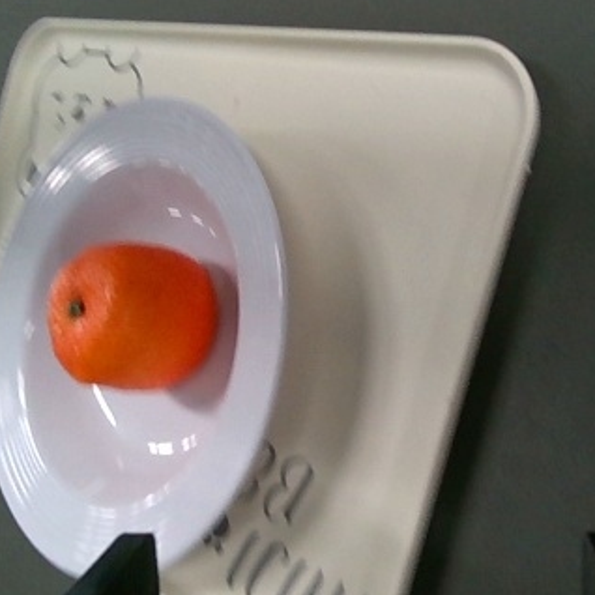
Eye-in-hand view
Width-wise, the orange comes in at 7 cm.
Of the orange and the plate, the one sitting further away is the plate.
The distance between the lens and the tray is 30 cm.
